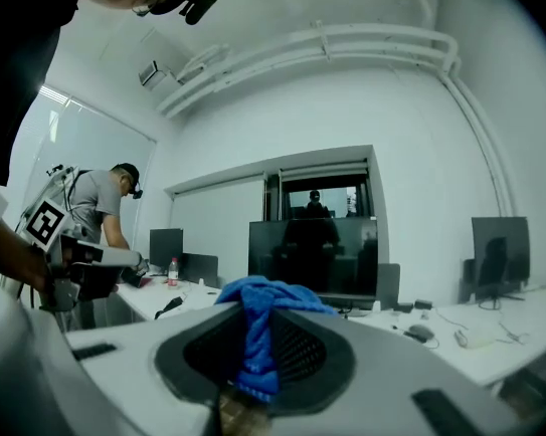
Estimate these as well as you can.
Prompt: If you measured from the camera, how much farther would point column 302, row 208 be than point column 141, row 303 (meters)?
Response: From the camera, point column 302, row 208 is more distant than point column 141, row 303 by 0.78 m.

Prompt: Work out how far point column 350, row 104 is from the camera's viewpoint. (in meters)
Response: From the lens, point column 350, row 104 is about 1.04 m away.

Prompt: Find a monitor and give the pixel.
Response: column 314, row 253

